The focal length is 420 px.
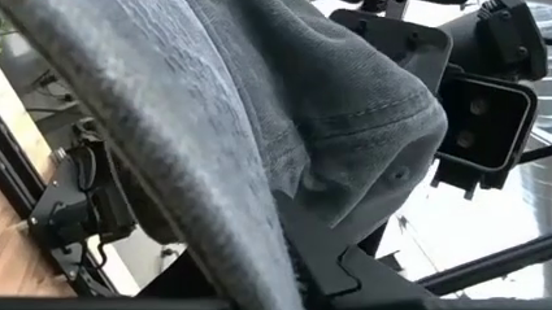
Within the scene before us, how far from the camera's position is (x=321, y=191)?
0.15 metres

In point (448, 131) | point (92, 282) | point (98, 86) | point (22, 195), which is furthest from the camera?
point (92, 282)

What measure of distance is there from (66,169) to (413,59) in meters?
0.68

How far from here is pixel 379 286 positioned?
0.06 meters

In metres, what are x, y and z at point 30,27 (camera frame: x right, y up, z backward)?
(-0.035, 0.018, -0.056)

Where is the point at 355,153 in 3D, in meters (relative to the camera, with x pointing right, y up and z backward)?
(0.026, 0.001, -0.147)

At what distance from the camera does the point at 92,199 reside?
620 millimetres

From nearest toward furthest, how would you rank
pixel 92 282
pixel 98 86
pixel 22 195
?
pixel 98 86 → pixel 22 195 → pixel 92 282

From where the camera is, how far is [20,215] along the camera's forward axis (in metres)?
0.58

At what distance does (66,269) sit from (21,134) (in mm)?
230

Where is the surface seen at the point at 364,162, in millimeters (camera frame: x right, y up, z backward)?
(29, -3, -147)

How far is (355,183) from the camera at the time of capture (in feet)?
0.49

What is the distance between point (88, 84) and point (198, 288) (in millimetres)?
33

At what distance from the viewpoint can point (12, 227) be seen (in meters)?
0.56

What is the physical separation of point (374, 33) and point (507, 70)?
100 millimetres

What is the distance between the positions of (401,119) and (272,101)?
4.5 cm

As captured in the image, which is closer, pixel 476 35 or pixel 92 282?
pixel 476 35

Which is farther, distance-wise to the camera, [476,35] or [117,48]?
[476,35]

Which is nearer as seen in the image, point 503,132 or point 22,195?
point 503,132

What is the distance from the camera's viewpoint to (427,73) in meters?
0.21

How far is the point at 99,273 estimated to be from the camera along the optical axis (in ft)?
2.30

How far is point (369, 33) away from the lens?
21.3 centimetres

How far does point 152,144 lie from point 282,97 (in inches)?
3.42
